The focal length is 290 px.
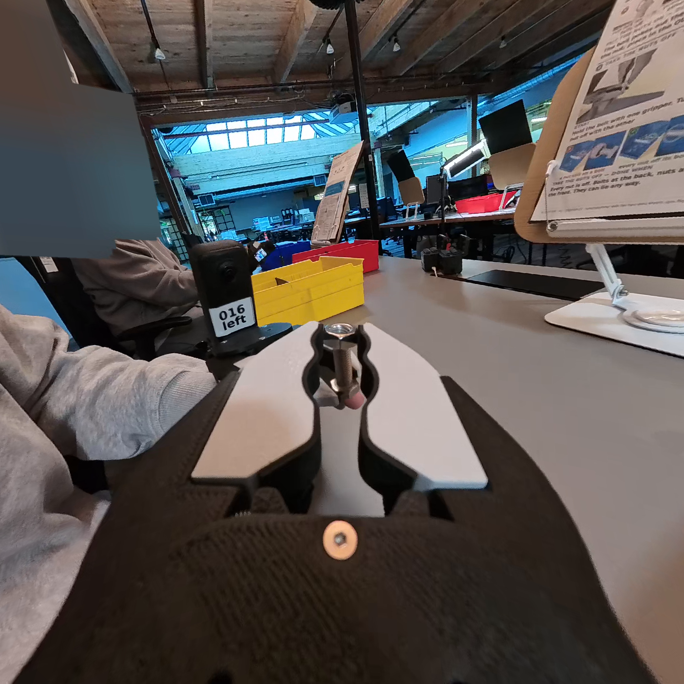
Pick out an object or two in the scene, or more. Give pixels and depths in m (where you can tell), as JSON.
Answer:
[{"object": "steel nut", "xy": [338, 330], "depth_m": 0.140}, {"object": "bolt", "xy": [340, 364], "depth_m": 0.160}, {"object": "red bin", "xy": [344, 252]}]

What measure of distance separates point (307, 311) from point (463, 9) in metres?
6.432

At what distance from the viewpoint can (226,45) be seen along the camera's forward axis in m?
4.129

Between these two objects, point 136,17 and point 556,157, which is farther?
point 136,17

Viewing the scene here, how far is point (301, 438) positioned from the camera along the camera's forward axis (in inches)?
2.90

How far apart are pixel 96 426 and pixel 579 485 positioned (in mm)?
445

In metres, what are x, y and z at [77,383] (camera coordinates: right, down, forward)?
(-0.285, 0.045, 0.310)

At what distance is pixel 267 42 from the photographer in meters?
4.243

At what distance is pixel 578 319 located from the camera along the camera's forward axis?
0.417 metres

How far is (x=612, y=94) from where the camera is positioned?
0.329 m

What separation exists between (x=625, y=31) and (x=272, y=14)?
210.36 inches

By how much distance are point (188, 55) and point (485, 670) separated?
6.347 metres

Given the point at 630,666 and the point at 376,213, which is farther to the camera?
the point at 376,213

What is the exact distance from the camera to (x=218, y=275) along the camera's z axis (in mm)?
236

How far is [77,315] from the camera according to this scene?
2.717ft

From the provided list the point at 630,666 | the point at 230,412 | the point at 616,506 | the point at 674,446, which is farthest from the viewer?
the point at 674,446

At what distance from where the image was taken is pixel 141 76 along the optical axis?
14.434 ft

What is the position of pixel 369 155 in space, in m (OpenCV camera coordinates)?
(0.151, -1.029, 1.587)
